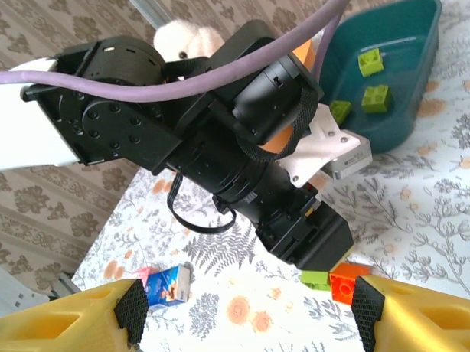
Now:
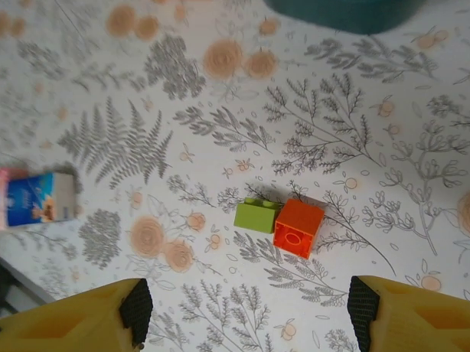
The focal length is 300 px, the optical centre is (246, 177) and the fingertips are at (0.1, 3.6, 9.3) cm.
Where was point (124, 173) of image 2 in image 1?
[225, 264]
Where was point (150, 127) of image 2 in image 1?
[244, 231]
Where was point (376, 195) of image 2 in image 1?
[410, 254]
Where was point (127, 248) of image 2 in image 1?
[222, 320]
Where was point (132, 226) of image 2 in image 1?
[227, 303]
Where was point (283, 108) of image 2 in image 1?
[333, 205]
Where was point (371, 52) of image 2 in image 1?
[388, 162]
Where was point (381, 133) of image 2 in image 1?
[405, 210]
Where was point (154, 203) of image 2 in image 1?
[244, 283]
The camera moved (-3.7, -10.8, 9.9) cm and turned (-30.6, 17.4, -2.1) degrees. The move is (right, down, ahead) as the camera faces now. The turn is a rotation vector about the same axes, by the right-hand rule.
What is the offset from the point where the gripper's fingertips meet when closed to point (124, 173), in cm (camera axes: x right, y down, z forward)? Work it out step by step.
Same point in image 1: (225, 264)
Lens distortion: small
Corrected for the turn = (225, 264) rotated by (30.6, -17.4, 2.1) degrees = (126, 96)
Parallax in y = 96 - 173 = -77 px
Pixels from centre = 96 - 177 = -81 px
Depth = (focal length * move down - pixels from centre * move ahead) / parallax = (300 * (-10.8) - (-81) * 9.9) / (-77) = (-3240 - (-801.9)) / (-77) = -2438.1 / (-77) = 31.7 cm
Right of the camera = (x - centre x) * depth / focal length = (124 - 246) * 31.7 / 300 = -12.9 cm
Down from the camera = (y - centre y) * depth / focal length = (173 - 177) * 31.7 / 300 = -0.4 cm
From the fingertips = (right, down, depth) - fingertips = (-12.9, -0.4, 31.7) - (0.1, 3.6, 9.3) = (-13.0, -4.0, 22.4) cm
Between the fingers? no
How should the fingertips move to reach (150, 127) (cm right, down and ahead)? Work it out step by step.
Same point in image 1: (244, 231)
Lens distortion: small
Corrected for the turn = (244, 231) rotated by (30.6, -17.4, 2.1) degrees = (146, 61)
Parallax in y = 61 - 127 = -66 px
Pixels from centre = 61 - 177 = -116 px
Depth = (focal length * move down - pixels from centre * move ahead) / parallax = (300 * (-10.8) - (-116) * 9.9) / (-66) = (-3240 - (-1148.4)) / (-66) = -2091.6 / (-66) = 31.7 cm
Right of the camera = (x - centre x) * depth / focal length = (150 - 246) * 31.7 / 300 = -10.1 cm
Down from the camera = (y - centre y) * depth / focal length = (127 - 177) * 31.7 / 300 = -5.3 cm
From the fingertips = (right, down, depth) - fingertips = (-10.1, -5.3, 31.7) - (0.1, 3.6, 9.3) = (-10.2, -8.9, 22.4) cm
Between the fingers? no
